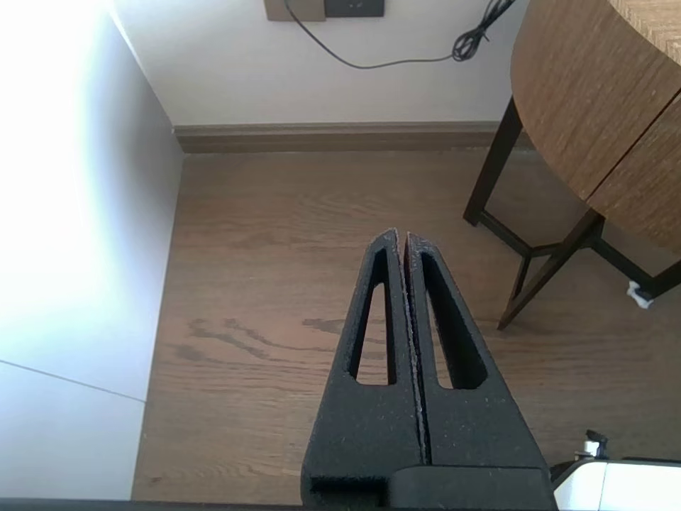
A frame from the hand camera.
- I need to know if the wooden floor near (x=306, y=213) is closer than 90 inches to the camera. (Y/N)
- Y.
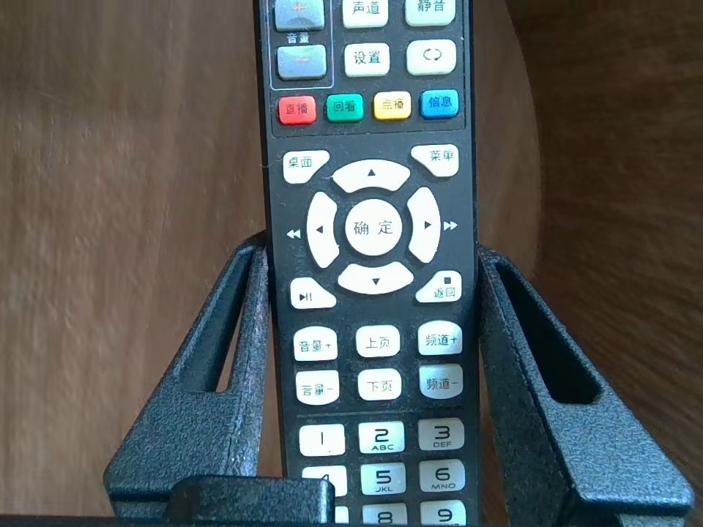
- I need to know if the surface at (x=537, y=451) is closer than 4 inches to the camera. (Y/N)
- Y.
